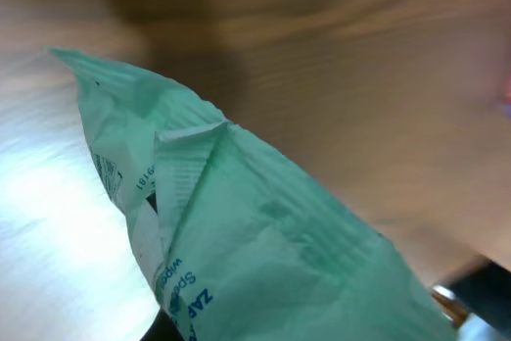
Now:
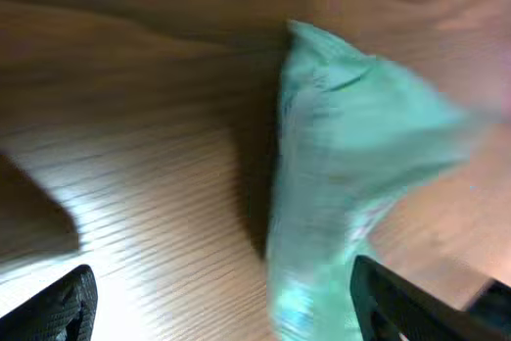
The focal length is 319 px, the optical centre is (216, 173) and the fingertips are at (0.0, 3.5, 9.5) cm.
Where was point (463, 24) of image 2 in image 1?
[369, 28]
